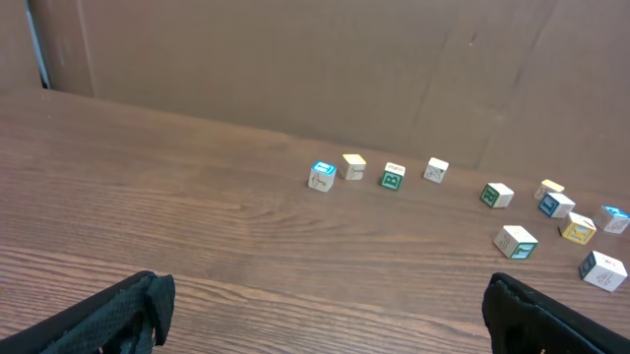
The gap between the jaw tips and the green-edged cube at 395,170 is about 0.422 m.
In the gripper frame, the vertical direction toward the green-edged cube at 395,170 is down.
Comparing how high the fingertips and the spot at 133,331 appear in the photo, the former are higher.
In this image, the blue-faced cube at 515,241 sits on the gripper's right.
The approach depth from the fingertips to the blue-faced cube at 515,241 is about 0.248 m.
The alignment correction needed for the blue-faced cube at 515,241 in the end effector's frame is 0.247 m to the right and 0.171 m down.
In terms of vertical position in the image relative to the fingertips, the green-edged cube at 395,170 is further up.
